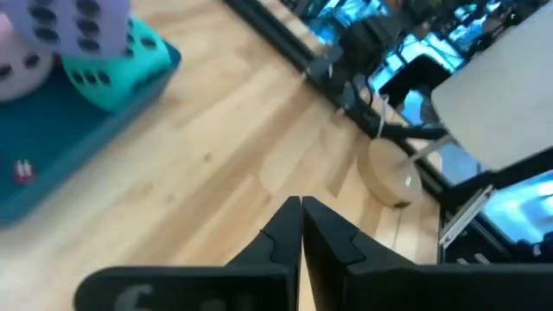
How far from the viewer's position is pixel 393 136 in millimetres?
581

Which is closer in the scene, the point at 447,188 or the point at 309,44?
the point at 447,188

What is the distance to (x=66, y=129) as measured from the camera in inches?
11.52

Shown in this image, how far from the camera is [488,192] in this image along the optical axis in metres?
0.545

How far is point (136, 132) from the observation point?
0.334 meters

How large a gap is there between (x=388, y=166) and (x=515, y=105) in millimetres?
220

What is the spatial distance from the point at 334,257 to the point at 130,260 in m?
0.263

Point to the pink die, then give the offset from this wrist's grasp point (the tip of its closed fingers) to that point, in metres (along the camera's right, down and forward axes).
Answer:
(21, 66), offset (-0.251, -0.105, 0.150)

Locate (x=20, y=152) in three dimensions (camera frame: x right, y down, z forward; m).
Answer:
(-0.243, -0.006, 0.261)

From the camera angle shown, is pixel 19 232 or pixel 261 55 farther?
pixel 261 55

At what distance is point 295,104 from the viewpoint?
52.8cm

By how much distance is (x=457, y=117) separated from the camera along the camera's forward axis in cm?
38.5

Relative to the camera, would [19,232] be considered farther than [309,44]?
No

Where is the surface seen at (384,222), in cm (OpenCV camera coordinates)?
(18.7, 11.2, 48.9)

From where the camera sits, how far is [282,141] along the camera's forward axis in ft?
1.504

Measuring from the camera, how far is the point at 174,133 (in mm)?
361

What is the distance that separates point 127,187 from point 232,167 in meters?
0.132

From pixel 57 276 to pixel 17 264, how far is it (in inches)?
1.17
